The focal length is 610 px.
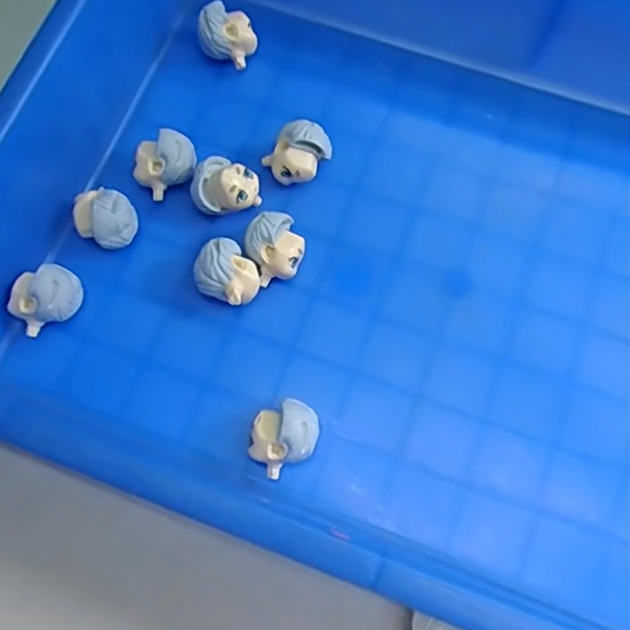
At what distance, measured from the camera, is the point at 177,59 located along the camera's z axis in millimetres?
298

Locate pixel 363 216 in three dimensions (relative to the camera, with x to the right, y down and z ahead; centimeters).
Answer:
(2.2, -4.4, 27.2)

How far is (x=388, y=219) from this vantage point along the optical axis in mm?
271

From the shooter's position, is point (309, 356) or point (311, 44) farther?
point (311, 44)

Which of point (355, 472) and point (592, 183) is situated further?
point (592, 183)

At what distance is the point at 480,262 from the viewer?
10.38 inches

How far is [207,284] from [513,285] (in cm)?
13.0

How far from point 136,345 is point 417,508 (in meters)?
0.132

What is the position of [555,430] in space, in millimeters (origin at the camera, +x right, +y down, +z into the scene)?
(96, 46, 242)

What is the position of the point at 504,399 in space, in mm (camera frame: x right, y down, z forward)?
(77, 34, 247)

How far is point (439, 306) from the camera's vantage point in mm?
259

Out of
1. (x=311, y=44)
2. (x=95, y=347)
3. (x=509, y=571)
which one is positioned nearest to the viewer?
(x=509, y=571)

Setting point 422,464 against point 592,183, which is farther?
point 592,183

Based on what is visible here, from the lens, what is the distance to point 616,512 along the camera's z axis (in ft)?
0.756

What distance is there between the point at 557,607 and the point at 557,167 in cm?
18.4

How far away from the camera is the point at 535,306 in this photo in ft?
0.850

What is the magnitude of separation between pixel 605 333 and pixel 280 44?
0.204m

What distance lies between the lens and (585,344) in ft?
0.833

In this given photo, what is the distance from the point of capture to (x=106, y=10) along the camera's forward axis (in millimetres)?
254

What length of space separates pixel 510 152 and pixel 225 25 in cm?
14.3

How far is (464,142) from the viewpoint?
0.284 m

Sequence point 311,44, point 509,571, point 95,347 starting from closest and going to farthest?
point 509,571, point 95,347, point 311,44

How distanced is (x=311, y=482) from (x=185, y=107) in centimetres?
18.1
